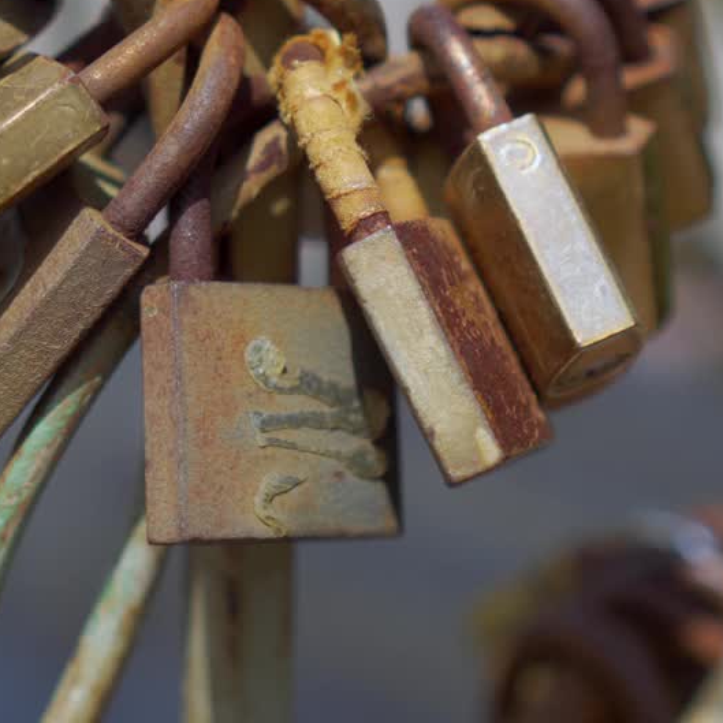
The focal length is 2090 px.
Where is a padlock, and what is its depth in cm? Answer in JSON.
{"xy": [409, 276], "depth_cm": 28.6}
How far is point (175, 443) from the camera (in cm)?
28.6
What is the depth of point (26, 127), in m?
0.285
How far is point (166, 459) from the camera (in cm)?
28.6
